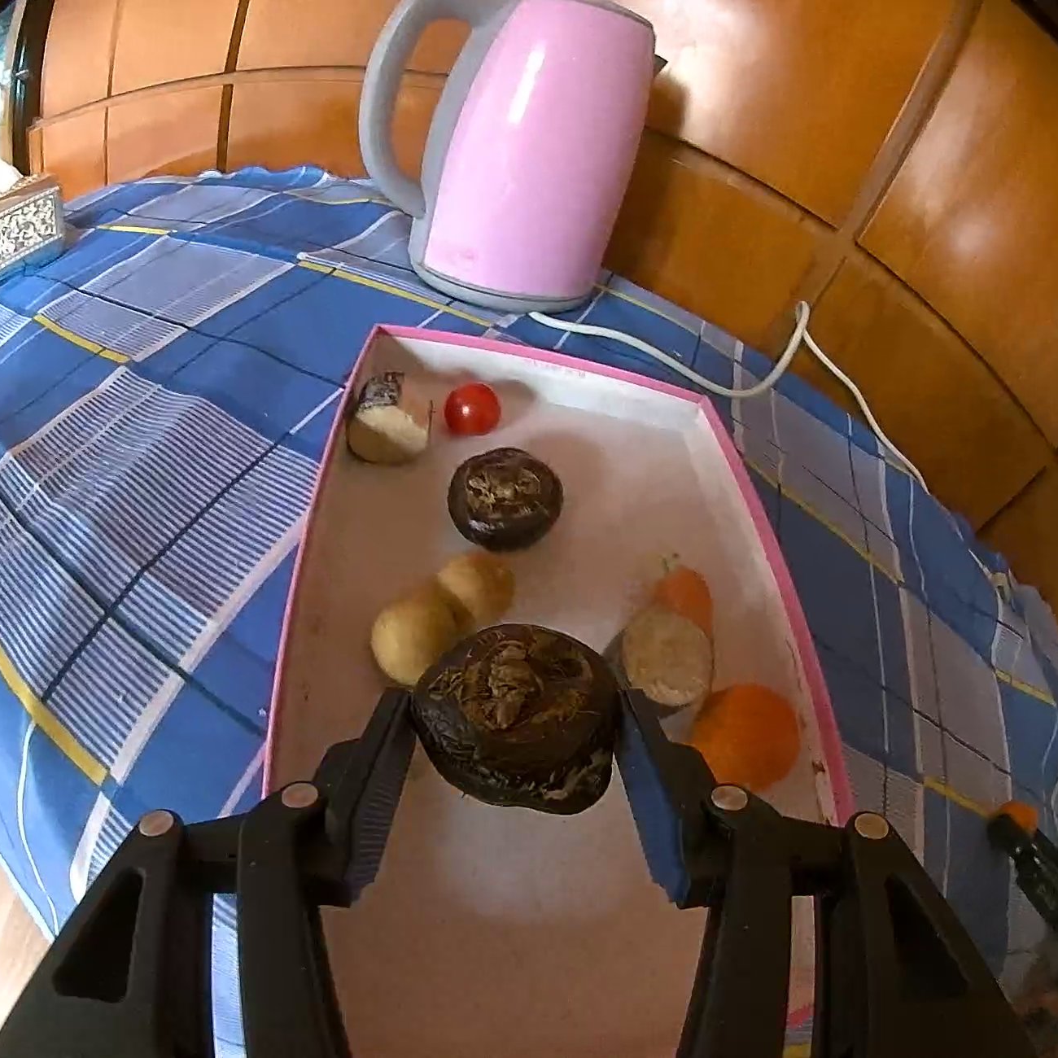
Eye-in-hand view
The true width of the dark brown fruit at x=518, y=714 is 4.4 centimeters.
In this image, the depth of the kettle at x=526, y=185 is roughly 23.8 centimeters.
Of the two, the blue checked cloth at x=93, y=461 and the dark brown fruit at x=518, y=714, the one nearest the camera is the dark brown fruit.
